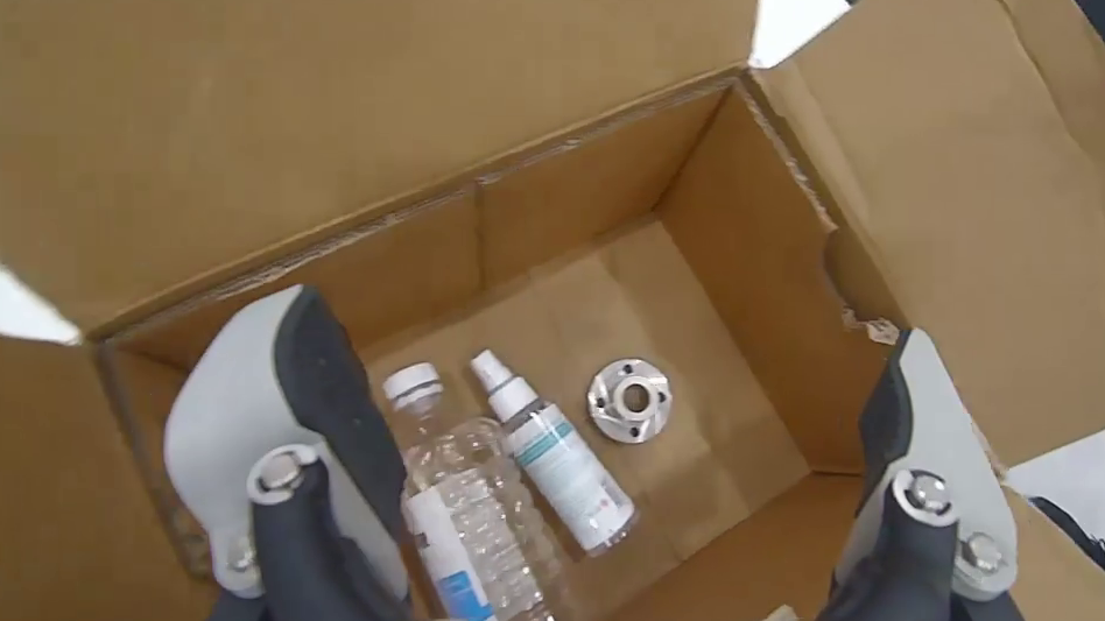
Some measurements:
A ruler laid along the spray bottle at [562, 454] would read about 0.139 m.
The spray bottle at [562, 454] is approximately 0.038 m in width.
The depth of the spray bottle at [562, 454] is 0.320 m.
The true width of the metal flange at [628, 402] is 0.057 m.
